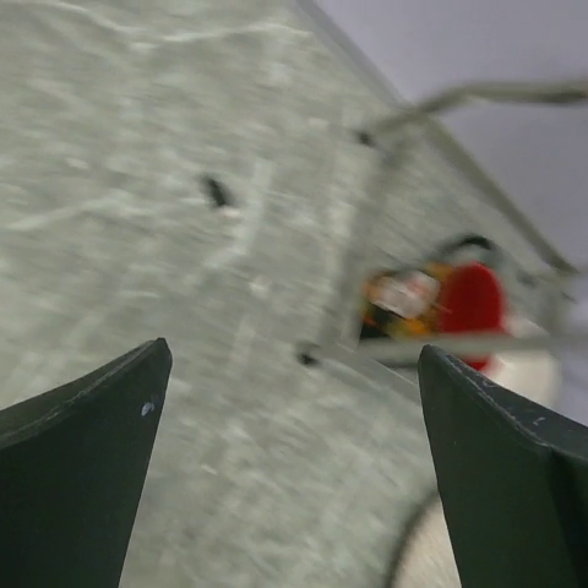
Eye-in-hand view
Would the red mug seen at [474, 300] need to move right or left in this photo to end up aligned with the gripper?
left
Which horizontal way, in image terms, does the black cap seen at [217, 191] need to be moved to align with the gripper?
right
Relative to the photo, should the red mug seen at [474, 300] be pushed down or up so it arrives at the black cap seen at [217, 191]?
up
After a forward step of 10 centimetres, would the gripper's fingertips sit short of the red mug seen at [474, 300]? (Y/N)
Y
